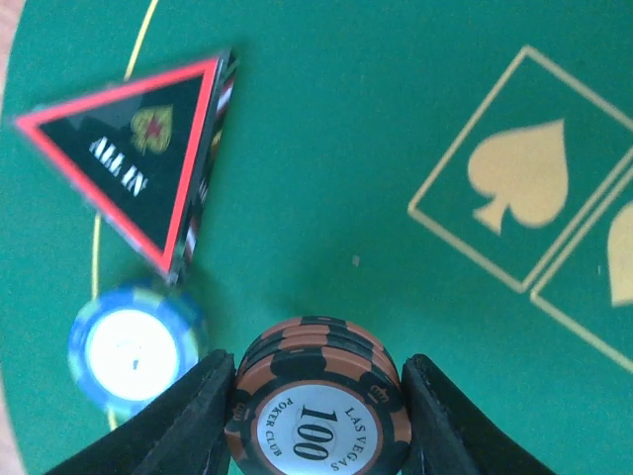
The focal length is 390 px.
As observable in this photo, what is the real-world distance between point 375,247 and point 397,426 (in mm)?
52

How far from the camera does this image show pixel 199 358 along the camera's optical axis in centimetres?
11.2

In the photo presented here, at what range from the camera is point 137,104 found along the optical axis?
106mm

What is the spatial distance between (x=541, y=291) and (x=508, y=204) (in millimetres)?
28

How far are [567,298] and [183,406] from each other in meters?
0.110

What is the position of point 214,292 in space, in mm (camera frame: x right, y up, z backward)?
(-33, -18, -123)

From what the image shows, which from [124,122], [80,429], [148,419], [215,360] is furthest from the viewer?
[80,429]

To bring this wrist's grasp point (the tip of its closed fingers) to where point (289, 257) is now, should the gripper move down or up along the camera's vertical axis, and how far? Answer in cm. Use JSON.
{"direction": "up", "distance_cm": 2.7}

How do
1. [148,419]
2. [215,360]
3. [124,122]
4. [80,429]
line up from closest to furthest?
[148,419] < [215,360] < [124,122] < [80,429]

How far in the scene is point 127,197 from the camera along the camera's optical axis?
110mm

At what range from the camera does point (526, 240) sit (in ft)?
0.373

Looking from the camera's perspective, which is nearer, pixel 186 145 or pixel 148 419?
pixel 148 419

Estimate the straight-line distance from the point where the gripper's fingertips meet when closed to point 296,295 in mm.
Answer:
31

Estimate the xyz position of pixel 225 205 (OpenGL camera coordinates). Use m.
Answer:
(-0.028, 0.010, -0.119)

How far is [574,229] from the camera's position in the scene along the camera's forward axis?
0.369 ft

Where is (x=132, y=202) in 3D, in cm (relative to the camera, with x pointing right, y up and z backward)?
(-5.3, 1.0, -11.0)

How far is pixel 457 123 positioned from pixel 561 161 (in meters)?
0.032

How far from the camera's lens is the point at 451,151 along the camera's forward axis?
11.2 centimetres

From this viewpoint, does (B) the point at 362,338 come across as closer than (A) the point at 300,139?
Yes

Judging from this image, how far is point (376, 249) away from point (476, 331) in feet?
0.131

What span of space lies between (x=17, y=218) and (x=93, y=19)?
2.65 inches

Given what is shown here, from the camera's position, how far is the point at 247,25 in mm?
111

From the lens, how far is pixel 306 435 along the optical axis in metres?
0.082

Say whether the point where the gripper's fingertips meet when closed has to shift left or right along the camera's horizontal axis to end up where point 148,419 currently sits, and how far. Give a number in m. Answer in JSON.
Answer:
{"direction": "left", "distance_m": 0.027}

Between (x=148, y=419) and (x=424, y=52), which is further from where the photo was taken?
(x=424, y=52)

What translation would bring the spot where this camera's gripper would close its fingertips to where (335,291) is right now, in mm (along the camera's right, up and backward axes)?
(5, 17, -25)

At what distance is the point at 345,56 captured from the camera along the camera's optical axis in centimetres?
11.1
